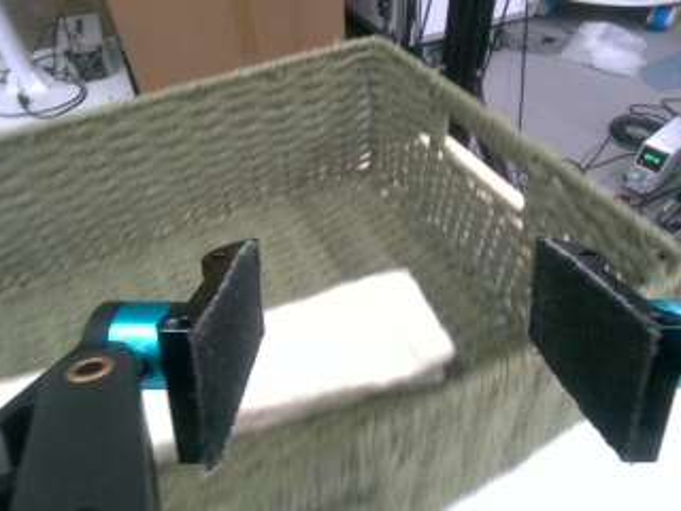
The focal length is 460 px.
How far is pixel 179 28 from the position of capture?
1.507 m

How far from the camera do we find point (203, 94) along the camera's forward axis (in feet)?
0.998

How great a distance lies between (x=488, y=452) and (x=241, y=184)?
258 millimetres

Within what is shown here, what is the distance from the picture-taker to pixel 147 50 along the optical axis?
151.3 cm

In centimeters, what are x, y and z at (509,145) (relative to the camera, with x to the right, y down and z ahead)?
(9.2, -5.9, 24.8)

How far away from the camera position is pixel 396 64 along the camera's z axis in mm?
321

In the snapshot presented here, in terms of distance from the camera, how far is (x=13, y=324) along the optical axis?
12.33 inches

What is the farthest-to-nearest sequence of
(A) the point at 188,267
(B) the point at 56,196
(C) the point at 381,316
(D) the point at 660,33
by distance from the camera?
(D) the point at 660,33, (A) the point at 188,267, (B) the point at 56,196, (C) the point at 381,316

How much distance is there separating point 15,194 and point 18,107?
1.717m

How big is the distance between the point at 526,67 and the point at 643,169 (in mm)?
872

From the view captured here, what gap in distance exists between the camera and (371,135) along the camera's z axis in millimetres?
387

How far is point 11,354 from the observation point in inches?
11.71

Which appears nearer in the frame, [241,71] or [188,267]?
[241,71]

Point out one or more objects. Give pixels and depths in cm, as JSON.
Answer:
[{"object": "towel", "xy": [345, 341], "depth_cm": 26.5}]

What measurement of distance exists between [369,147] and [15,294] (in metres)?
0.290

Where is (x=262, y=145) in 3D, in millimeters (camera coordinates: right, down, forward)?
(-58, -83, 349)

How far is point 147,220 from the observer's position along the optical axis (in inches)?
13.53

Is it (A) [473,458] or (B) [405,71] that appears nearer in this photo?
(A) [473,458]
